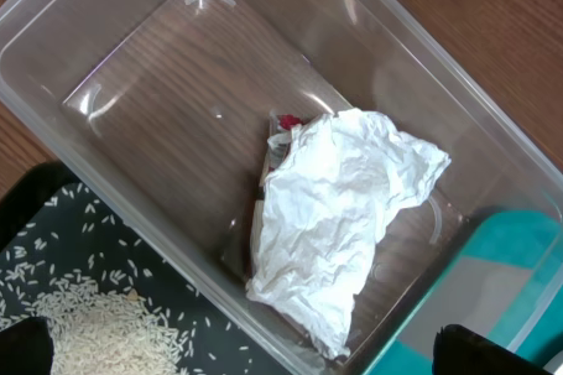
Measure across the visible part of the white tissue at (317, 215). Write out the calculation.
Actual size ≈ 8.0 cm
Endpoints: (264, 187), (375, 246)
Size in the image = √((375 − 264)² + (246 − 187)²) = 126 px
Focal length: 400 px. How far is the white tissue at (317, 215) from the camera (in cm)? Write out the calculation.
Depth = focal length × actual size ÷ size in the image = 400 × 8.0 ÷ 126 = 25.4 cm
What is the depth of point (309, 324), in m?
0.242
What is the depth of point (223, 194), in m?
0.304
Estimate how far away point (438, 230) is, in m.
0.325
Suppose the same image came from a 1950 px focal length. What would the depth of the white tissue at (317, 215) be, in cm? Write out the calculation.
Depth = focal length × actual size ÷ size in the image = 1950 × 8.0 ÷ 126 = 123.8 cm
